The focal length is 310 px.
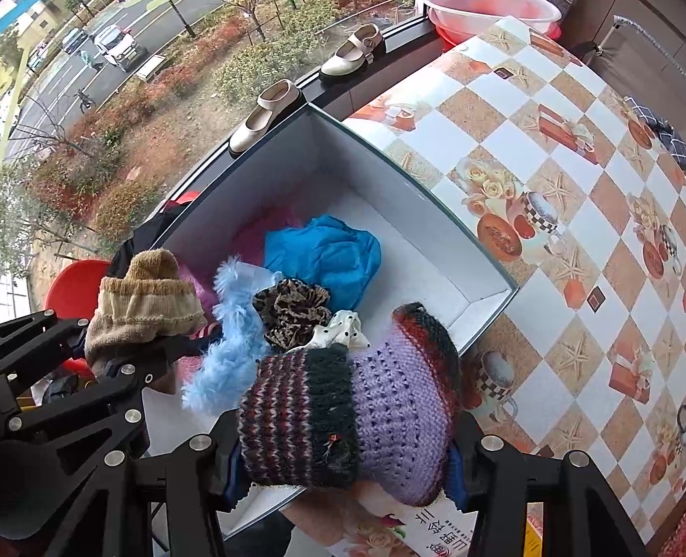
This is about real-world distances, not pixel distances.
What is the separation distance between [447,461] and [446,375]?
25mm

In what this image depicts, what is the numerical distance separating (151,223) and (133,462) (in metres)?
0.56

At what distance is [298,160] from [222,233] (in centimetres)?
9.4

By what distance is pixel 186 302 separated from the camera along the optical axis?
0.14 meters

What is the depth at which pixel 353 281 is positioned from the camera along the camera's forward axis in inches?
9.11

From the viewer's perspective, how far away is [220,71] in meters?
1.67

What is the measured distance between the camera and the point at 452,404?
2.93 inches

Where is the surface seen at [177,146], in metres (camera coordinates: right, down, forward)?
(-1.017, -0.837, 1.578)

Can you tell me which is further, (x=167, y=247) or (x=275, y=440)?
(x=167, y=247)

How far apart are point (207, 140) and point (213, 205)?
165.9 centimetres

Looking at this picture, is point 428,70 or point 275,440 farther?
point 428,70

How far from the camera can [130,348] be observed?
0.12 metres

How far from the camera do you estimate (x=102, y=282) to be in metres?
0.11

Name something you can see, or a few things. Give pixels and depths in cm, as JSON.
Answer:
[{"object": "box", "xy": [393, 207], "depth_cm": 25.3}, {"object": "checkered table", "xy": [592, 212], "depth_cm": 26.2}, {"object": "blue cloth", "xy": [323, 257], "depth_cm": 22.8}, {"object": "printed carton", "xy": [418, 545], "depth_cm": 16.9}, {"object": "leopard scrunchie", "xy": [288, 312], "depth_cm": 19.6}]

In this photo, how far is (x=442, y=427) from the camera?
0.235ft

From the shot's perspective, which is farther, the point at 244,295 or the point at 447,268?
the point at 447,268

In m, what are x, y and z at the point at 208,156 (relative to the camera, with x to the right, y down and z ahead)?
(-0.372, -0.347, 0.753)

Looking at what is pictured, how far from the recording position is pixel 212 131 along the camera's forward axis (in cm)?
154.7
